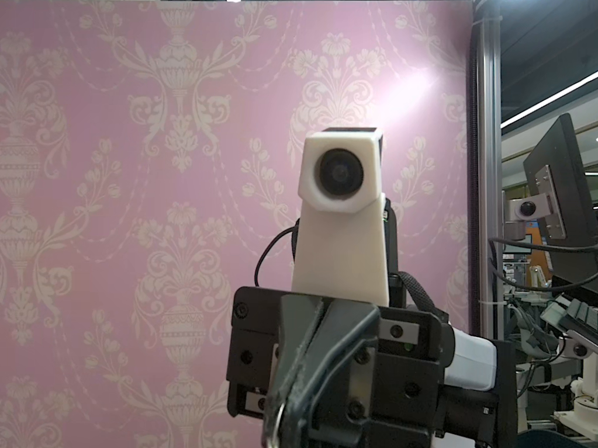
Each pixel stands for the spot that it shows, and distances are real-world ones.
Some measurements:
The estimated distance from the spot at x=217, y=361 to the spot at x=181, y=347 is 2.7 inches.
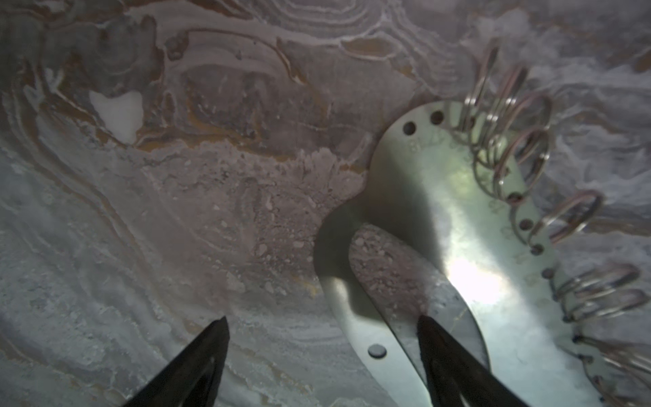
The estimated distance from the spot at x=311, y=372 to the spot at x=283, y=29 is 5.2 inches.
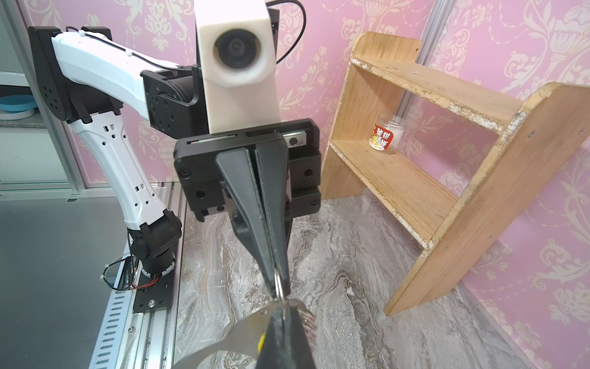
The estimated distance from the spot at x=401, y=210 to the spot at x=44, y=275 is 29.7 inches.
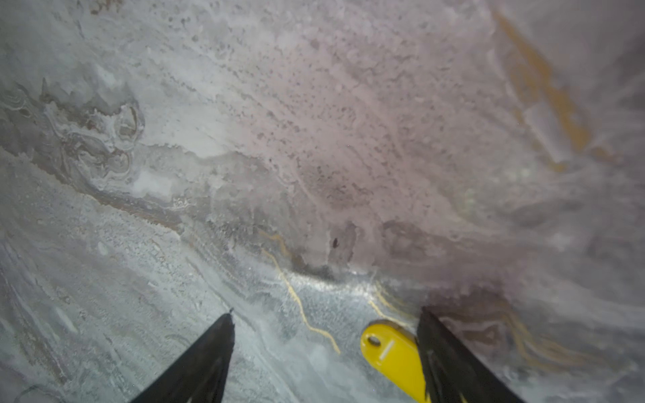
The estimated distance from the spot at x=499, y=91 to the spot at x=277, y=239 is 4.1 inches.
